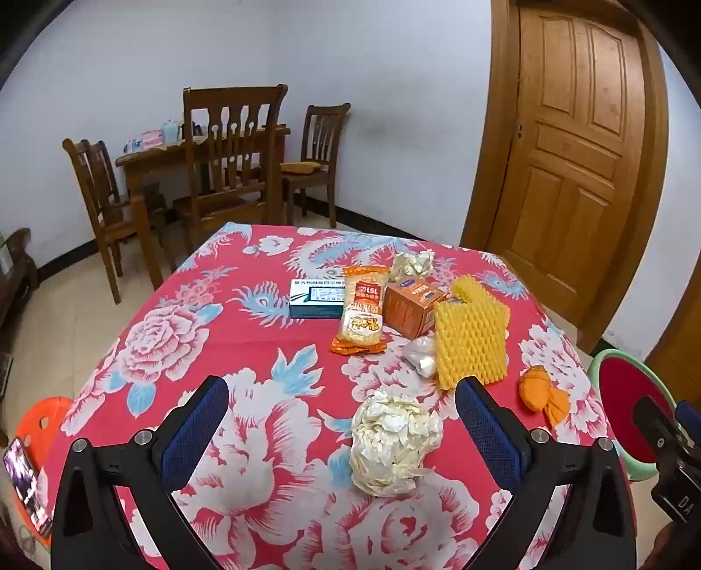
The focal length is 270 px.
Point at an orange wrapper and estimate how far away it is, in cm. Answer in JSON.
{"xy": [543, 394], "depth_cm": 18.9}
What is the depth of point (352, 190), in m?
1.823
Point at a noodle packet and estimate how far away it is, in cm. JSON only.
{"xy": [361, 309], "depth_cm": 25.7}
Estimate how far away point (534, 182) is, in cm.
114.5
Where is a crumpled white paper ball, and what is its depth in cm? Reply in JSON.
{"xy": [394, 443], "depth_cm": 14.3}
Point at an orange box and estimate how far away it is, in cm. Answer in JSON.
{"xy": [412, 307], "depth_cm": 25.7}
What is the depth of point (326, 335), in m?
0.272
